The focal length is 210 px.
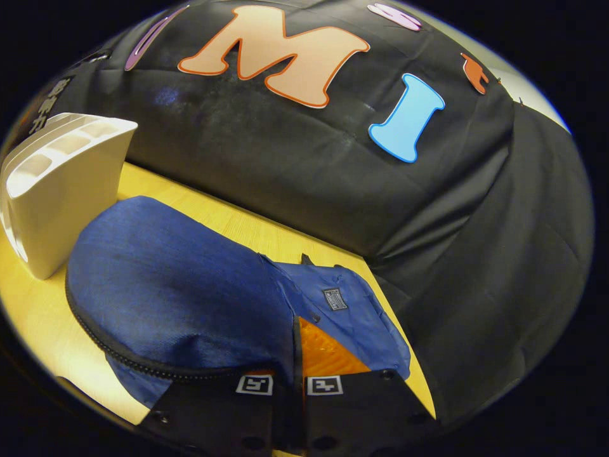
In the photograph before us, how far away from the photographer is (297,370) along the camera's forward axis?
85mm

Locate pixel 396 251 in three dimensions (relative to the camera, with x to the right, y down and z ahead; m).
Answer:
(0.322, 0.089, 0.660)

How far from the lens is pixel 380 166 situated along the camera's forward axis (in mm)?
488

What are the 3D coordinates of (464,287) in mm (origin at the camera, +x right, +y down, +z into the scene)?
(668, 265, 619)

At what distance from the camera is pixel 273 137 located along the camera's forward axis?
417mm

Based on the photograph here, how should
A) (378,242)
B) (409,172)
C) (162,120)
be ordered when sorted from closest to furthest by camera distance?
1. (162,120)
2. (409,172)
3. (378,242)

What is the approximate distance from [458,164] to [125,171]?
1.00 m

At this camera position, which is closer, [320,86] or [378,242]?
[320,86]

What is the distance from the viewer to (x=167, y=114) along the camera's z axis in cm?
32.9

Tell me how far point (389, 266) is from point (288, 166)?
53.3cm

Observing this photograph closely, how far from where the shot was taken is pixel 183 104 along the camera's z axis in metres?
0.33

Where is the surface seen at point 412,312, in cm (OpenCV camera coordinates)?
(51.7, 44.1, 78.9)

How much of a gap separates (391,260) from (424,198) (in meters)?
0.28

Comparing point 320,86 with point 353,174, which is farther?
point 353,174

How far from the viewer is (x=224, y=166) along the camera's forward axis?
438 mm

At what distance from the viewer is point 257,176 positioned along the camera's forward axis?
0.46 metres

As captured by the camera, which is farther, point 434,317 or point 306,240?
point 434,317

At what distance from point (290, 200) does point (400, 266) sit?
0.51 metres

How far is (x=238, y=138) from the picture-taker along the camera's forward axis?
40.5 centimetres

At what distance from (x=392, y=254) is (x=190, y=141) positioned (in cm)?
72.4

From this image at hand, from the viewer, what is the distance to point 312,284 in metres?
0.31

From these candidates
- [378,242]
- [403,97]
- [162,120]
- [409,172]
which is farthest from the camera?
[378,242]

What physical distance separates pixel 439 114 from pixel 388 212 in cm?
39.8
